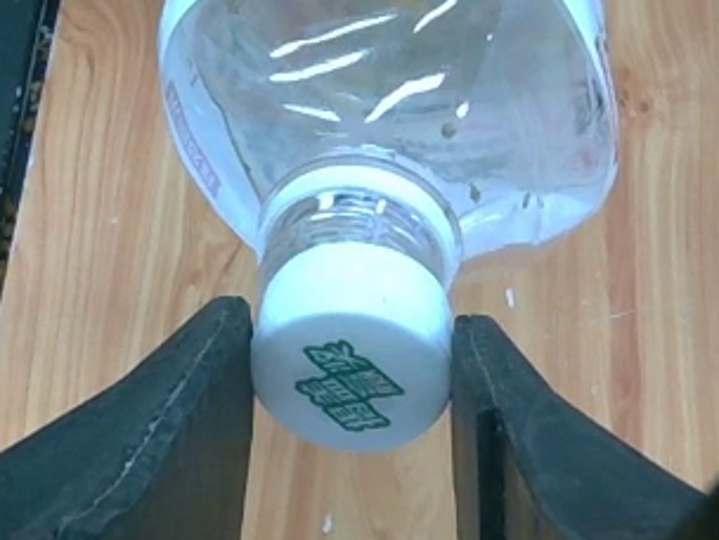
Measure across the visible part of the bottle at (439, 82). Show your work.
Physical size ≈ 8.1 cm
Opposite edges: (188, 165), (602, 30)
Apparent size = √((602 - 188)² + (165 - 30)²) = 435 px
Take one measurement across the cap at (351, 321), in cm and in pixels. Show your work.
Physical size ≈ 3.0 cm
Opposite edges: (351, 242), (351, 448)
Apparent size = 448 - 242 = 206 px
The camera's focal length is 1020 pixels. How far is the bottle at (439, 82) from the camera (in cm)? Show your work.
Distance from the camera = focal length × physical size / apparent size = 1020 × 8.1 / 435 = 19.0 cm
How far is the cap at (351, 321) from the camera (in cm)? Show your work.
Distance from the camera = focal length × physical size / apparent size = 1020 × 3.0 / 206 = 14.9 cm
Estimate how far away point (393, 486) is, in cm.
40.9
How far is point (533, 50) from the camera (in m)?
0.18
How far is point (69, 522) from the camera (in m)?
0.07
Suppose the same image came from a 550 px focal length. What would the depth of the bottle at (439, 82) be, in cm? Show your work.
Distance from the camera = focal length × physical size / apparent size = 550 × 8.1 / 435 = 10.2 cm
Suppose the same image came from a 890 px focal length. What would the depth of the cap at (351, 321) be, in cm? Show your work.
Distance from the camera = focal length × physical size / apparent size = 890 × 3.0 / 206 = 13.0 cm
